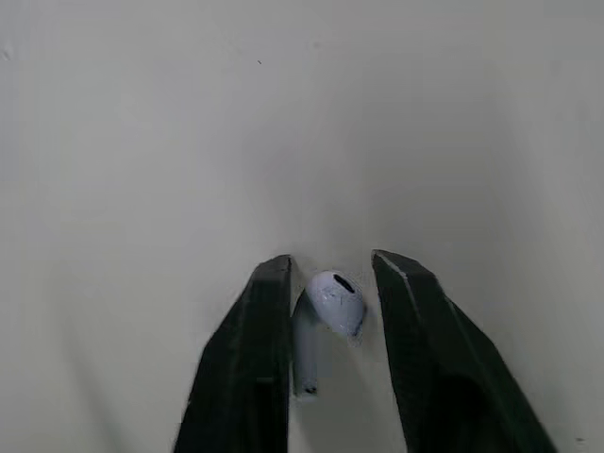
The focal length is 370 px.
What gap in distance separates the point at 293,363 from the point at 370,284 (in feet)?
0.094

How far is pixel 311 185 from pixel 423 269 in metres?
0.038

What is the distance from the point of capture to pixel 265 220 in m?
0.103

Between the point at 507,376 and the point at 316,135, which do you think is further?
the point at 316,135

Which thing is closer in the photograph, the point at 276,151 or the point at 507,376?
the point at 507,376

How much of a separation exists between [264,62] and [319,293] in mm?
64

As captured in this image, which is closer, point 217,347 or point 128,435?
point 217,347

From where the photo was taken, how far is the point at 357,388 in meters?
0.098

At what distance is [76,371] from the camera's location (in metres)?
0.108

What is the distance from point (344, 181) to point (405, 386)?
0.053 metres

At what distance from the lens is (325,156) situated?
0.332ft

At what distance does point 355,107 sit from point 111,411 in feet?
0.367

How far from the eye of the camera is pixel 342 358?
99 mm

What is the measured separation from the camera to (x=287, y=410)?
0.229 ft

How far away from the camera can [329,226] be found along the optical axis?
0.336 ft

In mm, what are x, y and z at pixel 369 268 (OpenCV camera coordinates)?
(18, 11, 100)

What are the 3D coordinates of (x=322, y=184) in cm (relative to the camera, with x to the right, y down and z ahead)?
(0.5, -1.2, 10.2)

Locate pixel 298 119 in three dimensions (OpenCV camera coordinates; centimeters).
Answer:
(-0.1, -3.0, 10.1)

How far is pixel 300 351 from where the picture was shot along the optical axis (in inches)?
3.74

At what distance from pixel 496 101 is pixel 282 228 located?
0.219 ft

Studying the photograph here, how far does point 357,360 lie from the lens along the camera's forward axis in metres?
0.099
